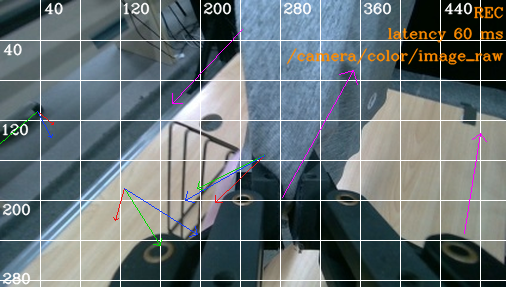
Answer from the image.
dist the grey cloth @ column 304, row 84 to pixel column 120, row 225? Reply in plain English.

I get 17.9 in.

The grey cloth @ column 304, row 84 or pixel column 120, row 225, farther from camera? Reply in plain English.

It's pixel column 120, row 225.

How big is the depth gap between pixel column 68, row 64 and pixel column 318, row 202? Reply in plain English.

Depth difference is 43.9 in.

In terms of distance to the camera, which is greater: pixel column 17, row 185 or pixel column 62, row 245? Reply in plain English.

Pixel column 17, row 185 is further.

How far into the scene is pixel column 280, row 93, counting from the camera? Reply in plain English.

Estimated at 3.0 in.

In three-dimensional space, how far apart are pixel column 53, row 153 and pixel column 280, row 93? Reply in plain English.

About 64.7 in, straight-line.

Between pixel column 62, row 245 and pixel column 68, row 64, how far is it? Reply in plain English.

approx 42.6 in

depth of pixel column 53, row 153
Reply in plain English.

Its depth is about 52.8 in.

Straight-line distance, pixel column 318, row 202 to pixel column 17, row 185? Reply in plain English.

Roughly 65.4 in.

